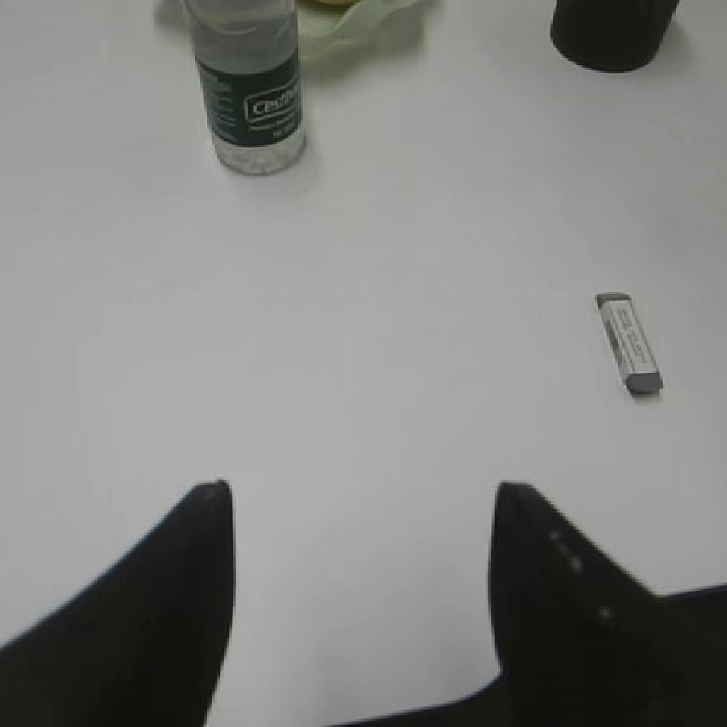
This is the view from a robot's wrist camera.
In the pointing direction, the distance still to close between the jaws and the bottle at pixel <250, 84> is 330 millimetres.
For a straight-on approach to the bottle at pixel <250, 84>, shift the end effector 56 millimetres left and 58 millimetres up.
